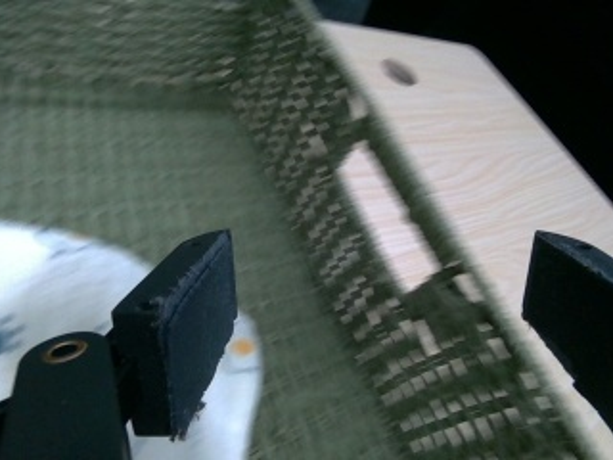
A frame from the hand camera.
What distance separates the basket wall @ (322, 173) from the camera?
=> approximately 24.9 centimeters
What is the distance between the basket wall @ (322, 173) and the point at (175, 403), measured point to point?
=> approximately 19.1 centimeters
which is nearer, the point at (288, 173) or the point at (510, 104)
=> the point at (288, 173)
Which is farther away in this picture, the point at (175, 403) or the point at (332, 85)?
=> the point at (332, 85)
